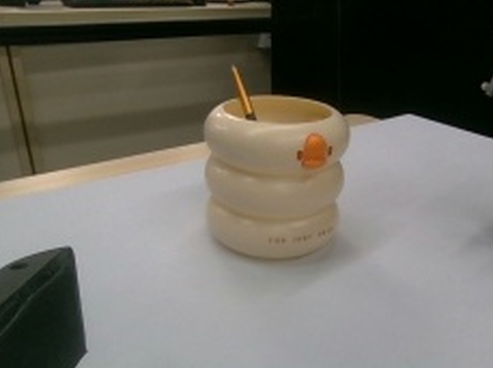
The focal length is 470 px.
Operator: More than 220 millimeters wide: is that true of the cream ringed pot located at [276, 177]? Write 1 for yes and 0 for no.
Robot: 0
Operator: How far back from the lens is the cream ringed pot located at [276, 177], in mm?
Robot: Around 304 millimeters.
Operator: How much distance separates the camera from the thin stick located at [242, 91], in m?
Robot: Approximately 0.348 meters.
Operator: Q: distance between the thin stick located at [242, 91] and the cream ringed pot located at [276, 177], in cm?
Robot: Best guess: 8.6 centimeters.
